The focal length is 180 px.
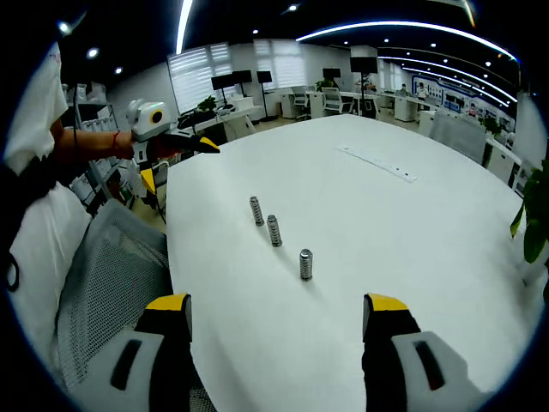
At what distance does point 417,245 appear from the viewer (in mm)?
237

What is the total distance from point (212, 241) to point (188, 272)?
0.077 m

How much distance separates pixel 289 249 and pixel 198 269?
0.515 feet

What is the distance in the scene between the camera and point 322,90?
10.192 feet

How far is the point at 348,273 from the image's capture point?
23.3 cm

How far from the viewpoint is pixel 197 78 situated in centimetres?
323.0

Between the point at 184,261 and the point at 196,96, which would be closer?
the point at 184,261

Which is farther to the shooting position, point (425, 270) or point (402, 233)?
point (402, 233)

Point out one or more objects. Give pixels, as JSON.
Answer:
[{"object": "mesh office chair", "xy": [103, 275]}]

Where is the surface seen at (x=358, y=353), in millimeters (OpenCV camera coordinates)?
(92, 161, 145)

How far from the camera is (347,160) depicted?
0.497m

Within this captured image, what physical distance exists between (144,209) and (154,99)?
3.115m

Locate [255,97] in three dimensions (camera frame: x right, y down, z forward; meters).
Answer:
(-0.620, -3.106, 4.140)

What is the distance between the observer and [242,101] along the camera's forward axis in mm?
2083

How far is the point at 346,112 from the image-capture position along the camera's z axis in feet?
10.306

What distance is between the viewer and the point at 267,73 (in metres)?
3.759

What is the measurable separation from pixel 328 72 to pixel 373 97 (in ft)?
7.176

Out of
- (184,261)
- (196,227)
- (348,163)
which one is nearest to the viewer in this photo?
(184,261)
